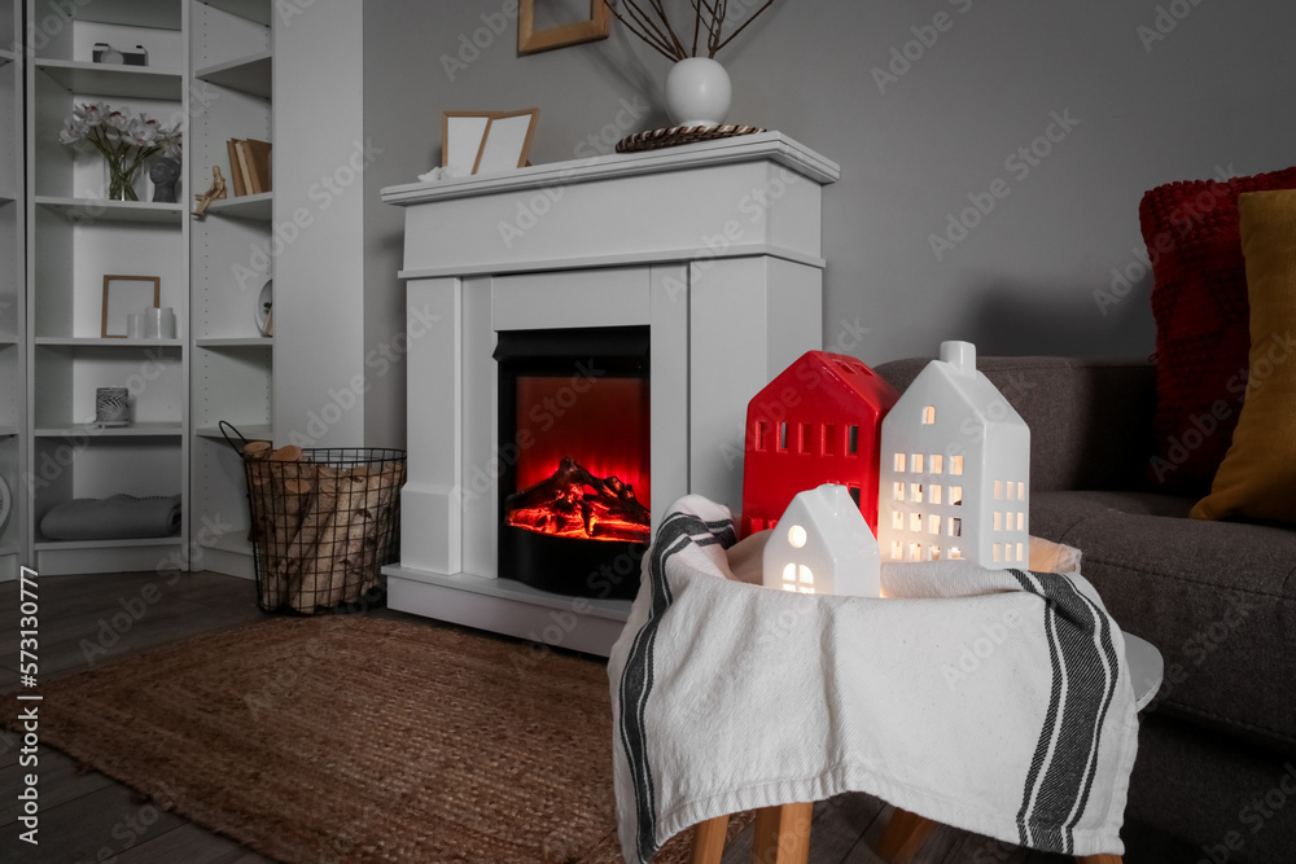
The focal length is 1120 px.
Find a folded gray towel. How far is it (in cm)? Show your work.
Position in the image: (113, 518)
Edges: (40, 522), (180, 514)
Size in pixels = sqrt((180 - 40)^2 + (522 - 514)^2) = 140 px
Real size ≈ 39.7 cm
Depth = focal length * real size / size in pixels = 1120 * 39.7 / 140 = 317.6 cm
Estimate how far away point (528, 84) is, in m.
2.84
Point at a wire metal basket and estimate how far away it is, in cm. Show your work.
Position in the image: (322, 523)
Edges: (314, 614), (327, 447)
Size in pixels = sqrt((327 - 314)^2 + (614 - 447)^2) = 168 px
Real size ≈ 40.7 cm
Depth = focal length * real size / size in pixels = 1120 * 40.7 / 168 = 271.3 cm
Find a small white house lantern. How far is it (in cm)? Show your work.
Position in the image: (955, 469)
Edges: (948, 342), (958, 557)
Size in pixels = sqrt((958 - 948)^2 + (557 - 342)^2) = 215 px
Real size ≈ 24.3 cm
Depth = focal length * real size / size in pixels = 1120 * 24.3 / 215 = 126.6 cm
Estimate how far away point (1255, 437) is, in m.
1.57
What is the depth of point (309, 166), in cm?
307.1
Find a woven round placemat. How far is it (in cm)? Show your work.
Position in the image: (681, 136)
Edges: (617, 144), (761, 127)
Size in pixels = sqrt((761 - 617)^2 + (144 - 127)^2) = 145 px
Real size ≈ 29.6 cm
Depth = focal length * real size / size in pixels = 1120 * 29.6 / 145 = 228.6 cm
